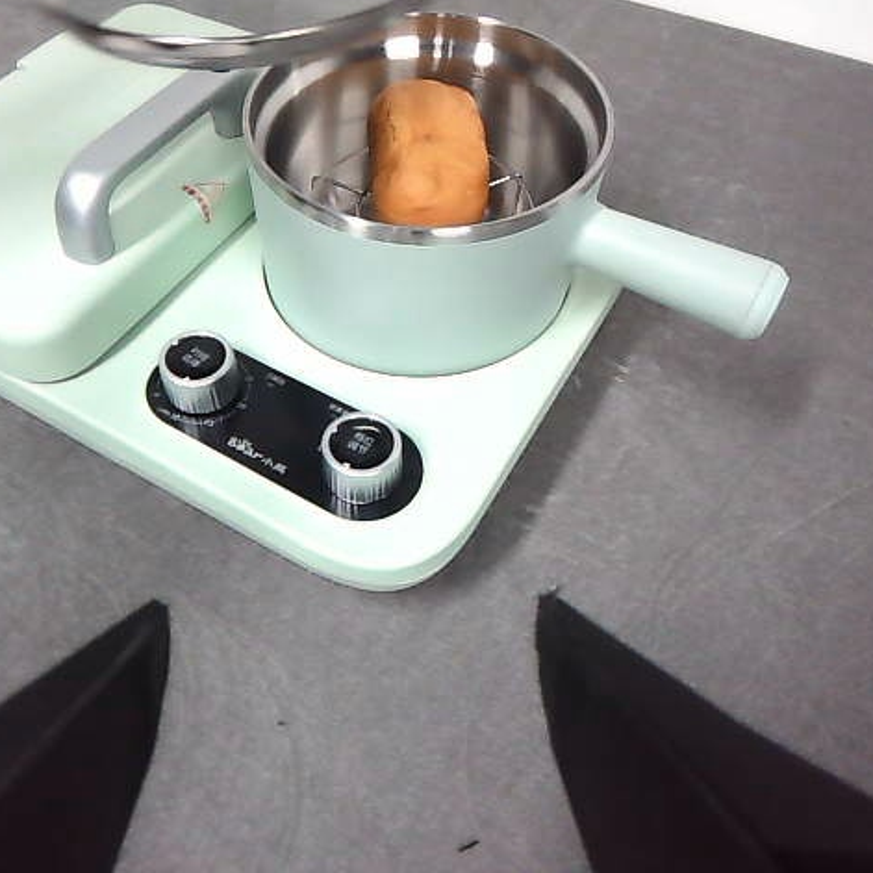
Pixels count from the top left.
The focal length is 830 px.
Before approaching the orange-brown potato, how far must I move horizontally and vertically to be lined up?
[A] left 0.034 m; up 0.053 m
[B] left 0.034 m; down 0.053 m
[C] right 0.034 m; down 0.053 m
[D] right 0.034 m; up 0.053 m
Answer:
D
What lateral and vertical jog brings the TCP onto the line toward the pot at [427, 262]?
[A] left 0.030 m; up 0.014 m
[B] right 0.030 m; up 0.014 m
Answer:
B
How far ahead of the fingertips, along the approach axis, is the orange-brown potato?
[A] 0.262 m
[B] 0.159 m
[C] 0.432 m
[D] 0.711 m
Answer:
A
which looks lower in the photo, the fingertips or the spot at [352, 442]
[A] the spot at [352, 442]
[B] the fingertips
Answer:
B
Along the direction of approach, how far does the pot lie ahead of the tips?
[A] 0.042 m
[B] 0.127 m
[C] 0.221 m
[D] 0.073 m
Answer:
C
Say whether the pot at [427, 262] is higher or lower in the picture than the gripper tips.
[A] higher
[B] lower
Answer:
A
